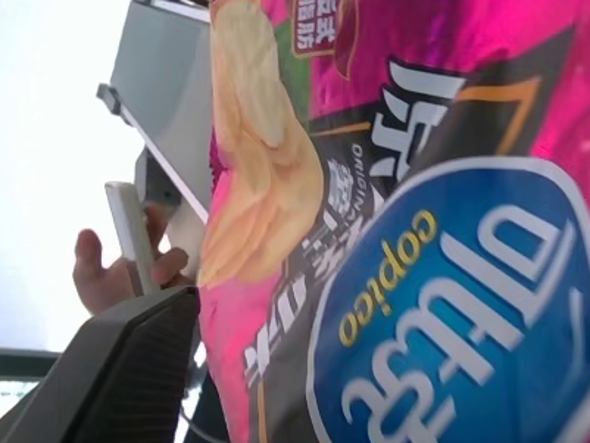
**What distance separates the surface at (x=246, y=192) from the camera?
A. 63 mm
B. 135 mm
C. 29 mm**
B.

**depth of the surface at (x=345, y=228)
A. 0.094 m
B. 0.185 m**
A.

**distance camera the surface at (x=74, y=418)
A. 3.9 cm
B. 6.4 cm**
B.

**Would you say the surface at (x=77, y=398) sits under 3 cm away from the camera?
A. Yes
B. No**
B.

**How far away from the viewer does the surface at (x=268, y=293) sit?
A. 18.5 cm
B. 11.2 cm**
B.

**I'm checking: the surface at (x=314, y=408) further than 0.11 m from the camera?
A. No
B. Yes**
A.

